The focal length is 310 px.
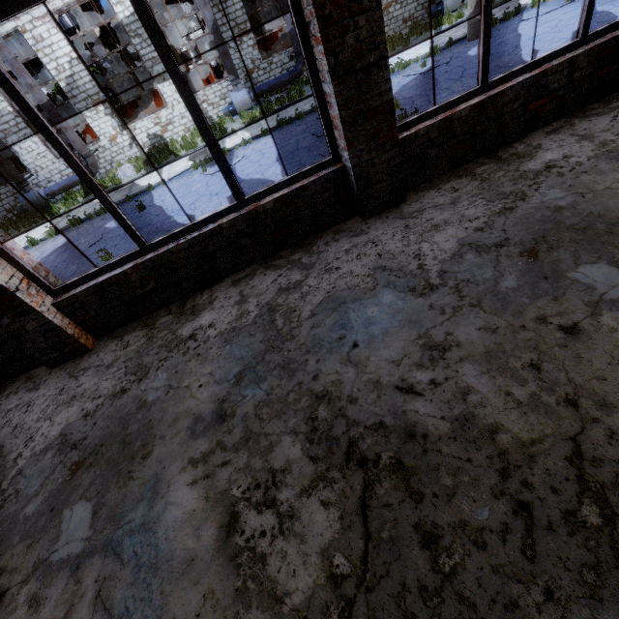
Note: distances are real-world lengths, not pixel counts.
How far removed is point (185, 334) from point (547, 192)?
4226 mm

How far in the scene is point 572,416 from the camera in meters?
1.83

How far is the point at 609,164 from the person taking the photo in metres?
3.20

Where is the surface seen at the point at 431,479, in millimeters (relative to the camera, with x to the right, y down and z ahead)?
(729, 1012, 1845)

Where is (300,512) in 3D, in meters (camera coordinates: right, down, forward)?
(-0.06, 1.28, 1.96)

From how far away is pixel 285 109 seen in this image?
1562cm

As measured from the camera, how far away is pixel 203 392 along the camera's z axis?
9.54 feet

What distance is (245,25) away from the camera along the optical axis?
1705cm

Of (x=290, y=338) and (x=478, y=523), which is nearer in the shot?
(x=478, y=523)

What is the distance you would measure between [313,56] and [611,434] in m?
3.83

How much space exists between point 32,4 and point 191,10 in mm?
61619

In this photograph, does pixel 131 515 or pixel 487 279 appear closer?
pixel 131 515

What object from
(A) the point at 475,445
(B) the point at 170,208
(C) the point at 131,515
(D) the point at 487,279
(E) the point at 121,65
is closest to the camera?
(A) the point at 475,445

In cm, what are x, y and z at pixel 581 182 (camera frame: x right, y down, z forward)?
(278, -130, 316)

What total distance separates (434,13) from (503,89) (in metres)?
21.2

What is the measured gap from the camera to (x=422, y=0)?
18562 millimetres

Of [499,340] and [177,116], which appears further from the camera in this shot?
[177,116]

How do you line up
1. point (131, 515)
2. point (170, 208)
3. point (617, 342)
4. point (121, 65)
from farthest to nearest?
1. point (121, 65)
2. point (170, 208)
3. point (131, 515)
4. point (617, 342)

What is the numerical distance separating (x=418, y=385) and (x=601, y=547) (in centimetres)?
114

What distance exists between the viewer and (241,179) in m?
10.5

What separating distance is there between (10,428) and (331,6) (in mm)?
5357

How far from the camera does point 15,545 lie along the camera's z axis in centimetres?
245

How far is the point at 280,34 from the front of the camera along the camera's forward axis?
20.1 metres
